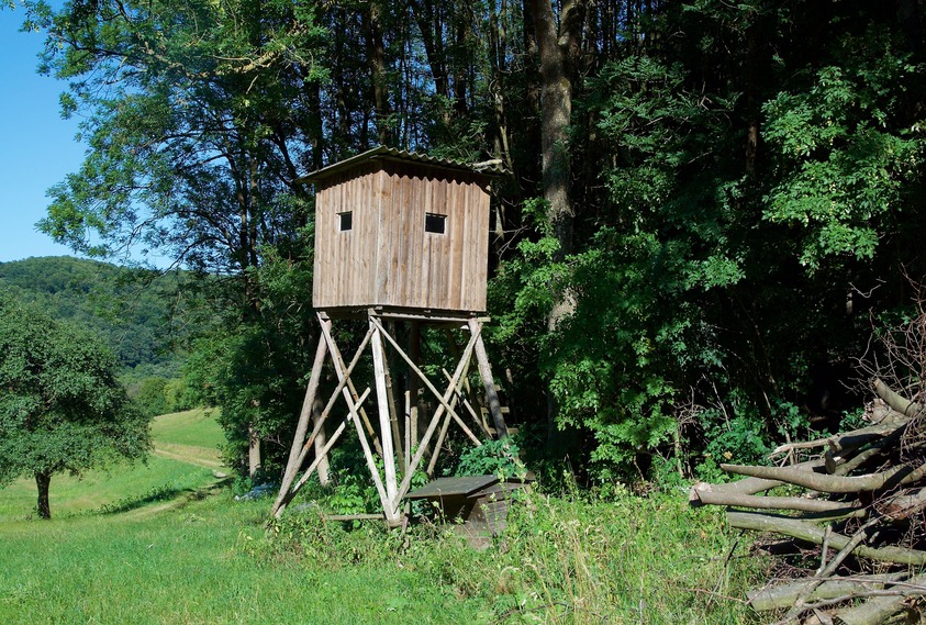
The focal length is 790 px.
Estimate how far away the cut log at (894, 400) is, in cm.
579.3
